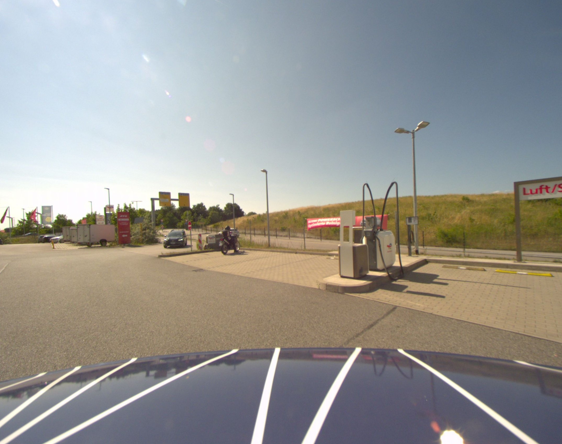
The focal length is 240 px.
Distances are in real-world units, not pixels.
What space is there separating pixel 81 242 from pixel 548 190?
32.9 meters

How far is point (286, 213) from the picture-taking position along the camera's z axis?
2025 inches

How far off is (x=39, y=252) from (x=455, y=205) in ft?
163

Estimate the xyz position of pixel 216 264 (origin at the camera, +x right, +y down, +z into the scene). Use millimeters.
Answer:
(-3112, 2029, 11273)

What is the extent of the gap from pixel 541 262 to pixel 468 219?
57.9 feet

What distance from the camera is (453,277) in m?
6.98

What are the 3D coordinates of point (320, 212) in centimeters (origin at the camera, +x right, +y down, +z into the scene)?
(799, -188, 4859)

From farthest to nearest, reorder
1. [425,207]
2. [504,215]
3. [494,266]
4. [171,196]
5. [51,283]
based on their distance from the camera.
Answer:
[171,196] > [425,207] > [504,215] > [51,283] > [494,266]

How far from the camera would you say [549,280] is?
6241 millimetres

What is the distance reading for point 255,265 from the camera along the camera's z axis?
10.4 metres

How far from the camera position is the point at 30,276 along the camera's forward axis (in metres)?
9.71

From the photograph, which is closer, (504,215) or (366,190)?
(366,190)

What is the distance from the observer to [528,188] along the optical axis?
6847 millimetres

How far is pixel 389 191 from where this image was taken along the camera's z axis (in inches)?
257

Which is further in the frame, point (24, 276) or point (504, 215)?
point (504, 215)

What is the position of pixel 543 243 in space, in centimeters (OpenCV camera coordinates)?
(2351, 195, 2172)

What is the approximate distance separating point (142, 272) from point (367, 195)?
30.5ft

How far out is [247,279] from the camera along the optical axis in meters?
7.78

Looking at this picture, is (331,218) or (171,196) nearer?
(331,218)

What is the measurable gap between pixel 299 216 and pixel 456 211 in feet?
83.7

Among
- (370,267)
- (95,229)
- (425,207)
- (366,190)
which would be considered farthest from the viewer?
(425,207)

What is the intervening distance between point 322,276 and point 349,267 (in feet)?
6.99

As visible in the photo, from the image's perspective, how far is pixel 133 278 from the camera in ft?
28.7
